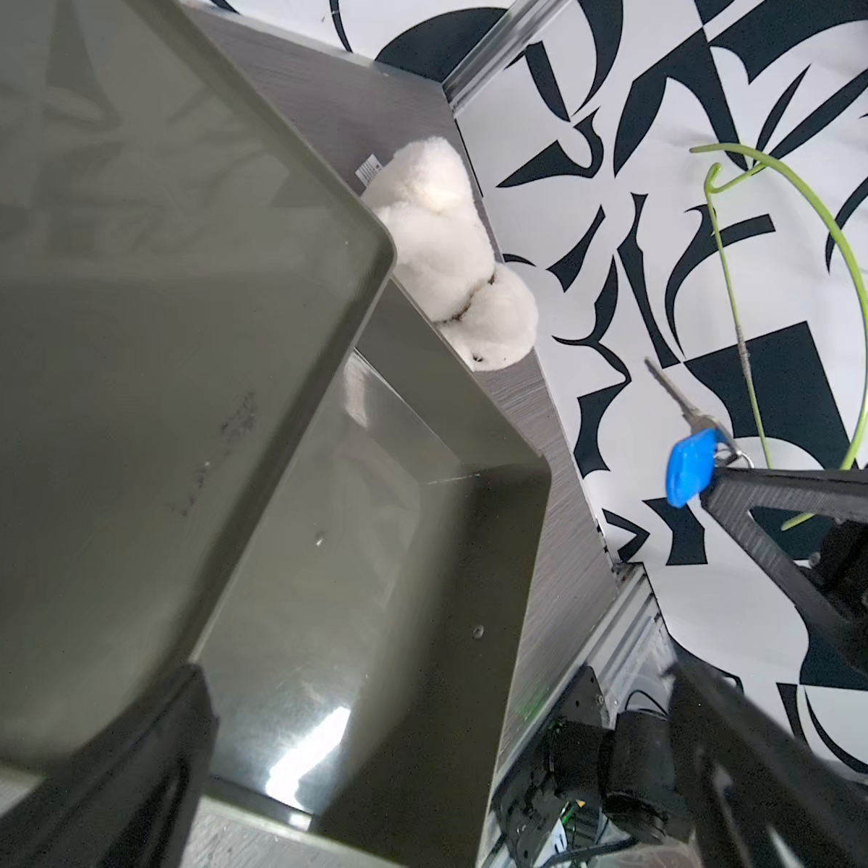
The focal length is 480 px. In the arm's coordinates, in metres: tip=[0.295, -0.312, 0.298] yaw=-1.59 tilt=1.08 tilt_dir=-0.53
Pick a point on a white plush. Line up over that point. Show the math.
White plush: at (492, 333)
Spot straight below the gripper: (266, 675)
Offset right in the picture ≈ 0.244 m
Offset up in the picture ≈ 0.268 m
Picture right, in the arm's axes = (cos(yaw), sin(yaw)) = (cos(-1.59), sin(-1.59)) = (-0.019, -1.000)
Picture up, in the arm's axes = (-sin(yaw), cos(yaw)) = (1.000, -0.019)
Move = offset right × picture right + offset up × picture up = 0.244 × (-0.019, -1.000) + 0.268 × (1.000, -0.019) = (0.263, -0.249) m
Goal = tip + move = (0.295, -0.312) + (0.263, -0.249) = (0.558, -0.561) m
Length of the move = √(0.263² + (-0.249)²) = 0.362 m
Lined up already (within 0.02 m)? 0.362 ≥ 0.02, so no
